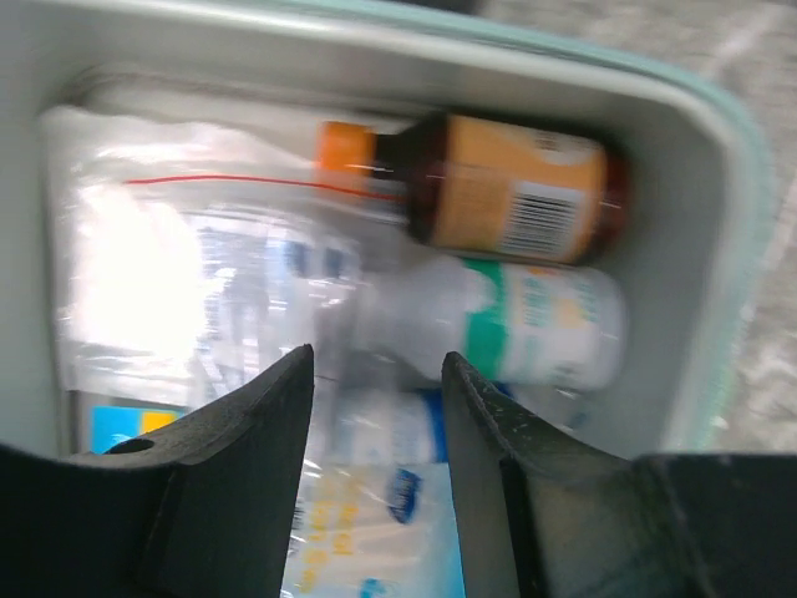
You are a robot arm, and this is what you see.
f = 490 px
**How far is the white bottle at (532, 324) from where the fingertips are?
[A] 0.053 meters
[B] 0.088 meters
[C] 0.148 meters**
A

